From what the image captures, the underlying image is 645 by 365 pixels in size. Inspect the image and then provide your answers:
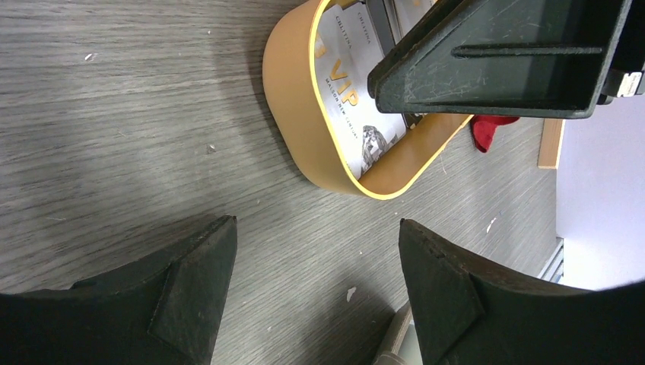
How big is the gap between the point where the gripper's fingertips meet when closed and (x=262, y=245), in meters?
0.036

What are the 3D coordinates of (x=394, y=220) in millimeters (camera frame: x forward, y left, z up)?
(243, -53, -27)

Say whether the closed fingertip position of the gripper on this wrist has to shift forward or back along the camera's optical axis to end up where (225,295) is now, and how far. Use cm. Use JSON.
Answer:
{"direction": "back", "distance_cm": 1.8}

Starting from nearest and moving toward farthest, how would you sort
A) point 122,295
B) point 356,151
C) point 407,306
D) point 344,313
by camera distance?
point 122,295
point 356,151
point 344,313
point 407,306

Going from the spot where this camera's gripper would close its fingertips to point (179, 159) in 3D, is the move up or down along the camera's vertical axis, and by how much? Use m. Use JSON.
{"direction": "up", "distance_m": 0.028}

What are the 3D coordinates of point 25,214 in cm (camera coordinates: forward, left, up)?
(10.6, 9.7, -1.0)

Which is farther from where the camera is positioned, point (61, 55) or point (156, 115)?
point (156, 115)

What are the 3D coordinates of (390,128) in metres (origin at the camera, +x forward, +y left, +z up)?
(0.209, -0.043, 0.036)

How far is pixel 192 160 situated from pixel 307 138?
51 millimetres

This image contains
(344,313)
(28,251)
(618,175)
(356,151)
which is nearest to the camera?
(28,251)

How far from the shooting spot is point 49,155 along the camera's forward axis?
109 mm

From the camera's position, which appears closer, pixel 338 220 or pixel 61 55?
pixel 61 55

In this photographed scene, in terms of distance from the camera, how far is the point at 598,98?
0.120 m

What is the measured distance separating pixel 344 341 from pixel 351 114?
5.75 inches

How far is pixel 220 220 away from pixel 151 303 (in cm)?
6.1

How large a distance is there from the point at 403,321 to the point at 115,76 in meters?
0.222

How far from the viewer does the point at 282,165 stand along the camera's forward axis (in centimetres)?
17.2

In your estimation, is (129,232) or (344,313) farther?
(344,313)

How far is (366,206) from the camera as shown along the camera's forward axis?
22.1 cm

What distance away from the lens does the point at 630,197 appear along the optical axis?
515mm

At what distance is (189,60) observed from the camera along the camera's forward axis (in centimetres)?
13.7

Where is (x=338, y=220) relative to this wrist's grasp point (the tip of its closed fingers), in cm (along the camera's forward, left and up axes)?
(5.4, -1.2, -0.4)

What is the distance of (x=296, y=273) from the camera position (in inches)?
7.23

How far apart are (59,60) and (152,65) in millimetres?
29

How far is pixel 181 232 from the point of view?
5.50 inches

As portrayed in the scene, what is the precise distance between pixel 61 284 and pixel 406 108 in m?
0.145

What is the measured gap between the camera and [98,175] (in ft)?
0.388
